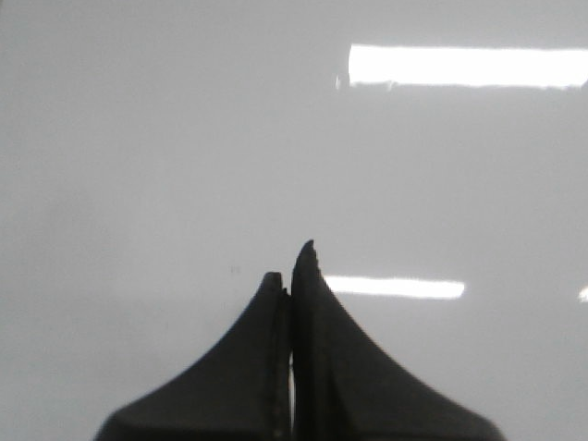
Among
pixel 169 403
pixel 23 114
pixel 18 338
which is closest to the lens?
pixel 169 403

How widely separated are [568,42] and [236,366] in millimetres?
546

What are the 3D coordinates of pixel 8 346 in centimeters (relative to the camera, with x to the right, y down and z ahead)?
(-26.2, 11.5, 42.6)

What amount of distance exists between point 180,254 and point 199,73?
0.188 meters

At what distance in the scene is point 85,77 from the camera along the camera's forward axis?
1.522ft

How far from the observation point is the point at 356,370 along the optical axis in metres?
0.076

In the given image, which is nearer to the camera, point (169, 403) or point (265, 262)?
point (169, 403)

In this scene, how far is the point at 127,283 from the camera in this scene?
1.432 ft

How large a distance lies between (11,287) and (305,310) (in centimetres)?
42.8

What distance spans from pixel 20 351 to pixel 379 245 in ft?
1.143

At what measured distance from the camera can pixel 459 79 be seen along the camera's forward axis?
1.540 ft

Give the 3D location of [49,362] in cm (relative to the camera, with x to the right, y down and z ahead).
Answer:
(-22.3, 13.0, 42.5)

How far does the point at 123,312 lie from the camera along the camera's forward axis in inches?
17.03

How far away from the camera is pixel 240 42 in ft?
1.554

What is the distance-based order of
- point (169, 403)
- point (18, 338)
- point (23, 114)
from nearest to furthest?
point (169, 403) < point (18, 338) < point (23, 114)

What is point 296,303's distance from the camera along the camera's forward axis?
113 mm

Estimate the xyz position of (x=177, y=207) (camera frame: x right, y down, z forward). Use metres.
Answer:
(-0.115, -0.013, 0.448)

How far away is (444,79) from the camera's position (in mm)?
469

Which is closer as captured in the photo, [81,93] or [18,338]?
[18,338]

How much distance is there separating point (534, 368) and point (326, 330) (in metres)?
0.419

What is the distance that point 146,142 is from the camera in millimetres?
455

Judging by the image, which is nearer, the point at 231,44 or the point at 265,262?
the point at 265,262

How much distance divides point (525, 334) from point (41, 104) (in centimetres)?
52.4
